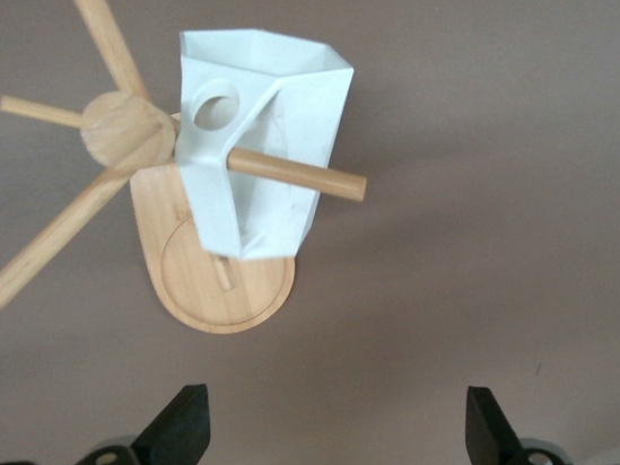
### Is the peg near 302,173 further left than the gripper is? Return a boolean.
True

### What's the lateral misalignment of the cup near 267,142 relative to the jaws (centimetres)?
3.2 centimetres to the left

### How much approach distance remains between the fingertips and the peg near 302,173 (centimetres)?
1.2 centimetres

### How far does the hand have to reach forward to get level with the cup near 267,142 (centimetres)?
3.2 centimetres

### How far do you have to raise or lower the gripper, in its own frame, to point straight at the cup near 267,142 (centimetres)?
10.5 centimetres up

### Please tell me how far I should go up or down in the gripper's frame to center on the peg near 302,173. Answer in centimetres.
9.0 centimetres up

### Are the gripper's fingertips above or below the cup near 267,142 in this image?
Below

